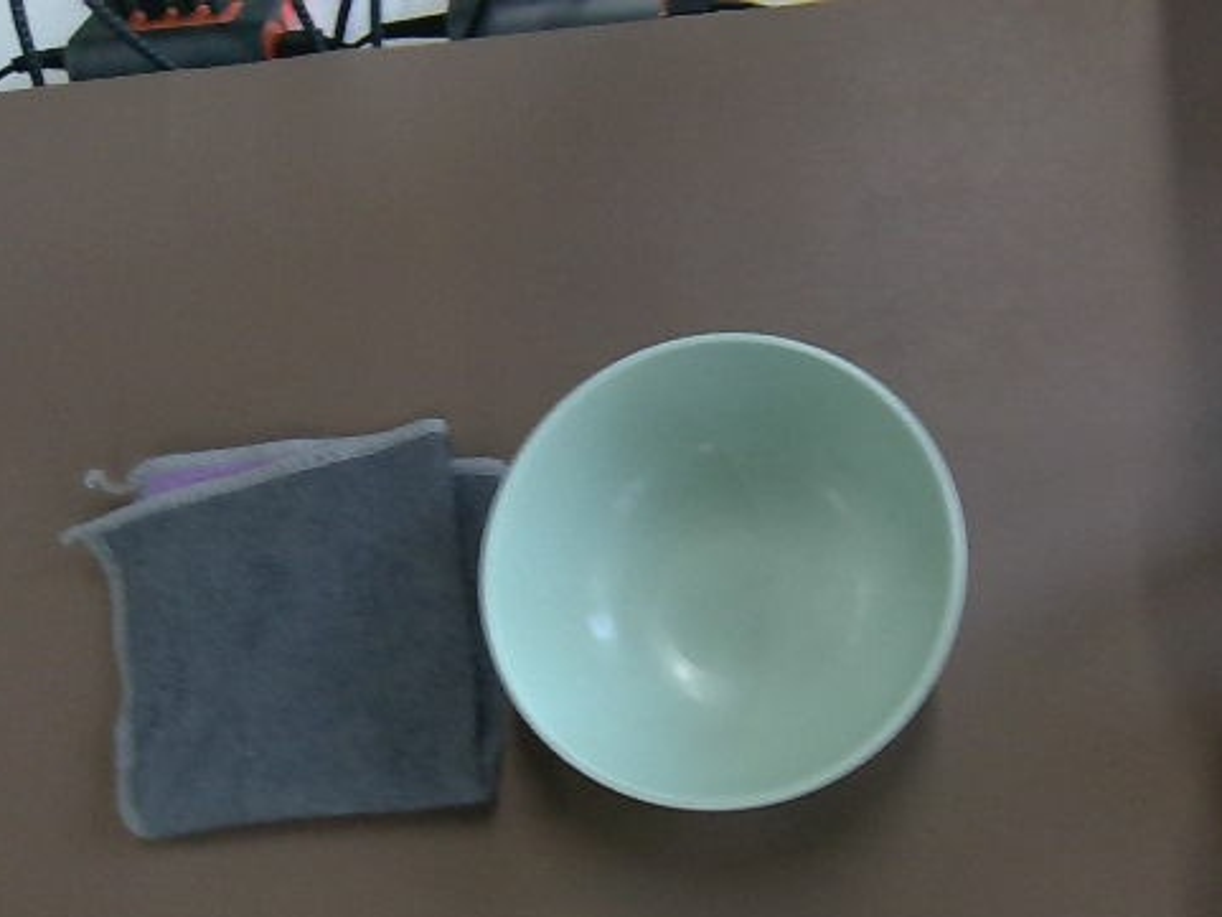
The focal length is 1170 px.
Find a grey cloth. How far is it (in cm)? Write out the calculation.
Location: (303, 633)
Opposite edges: (278, 442), (316, 819)
Apparent span = √((316 - 278)² + (819 - 442)²) = 379 px
Real span ≈ 12.6 cm
Depth = focal length · real span / apparent span = 1170 · 12.6 / 379 = 38.9 cm
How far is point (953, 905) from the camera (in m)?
0.36
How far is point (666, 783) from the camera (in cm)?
33.2
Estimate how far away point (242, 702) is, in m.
0.38
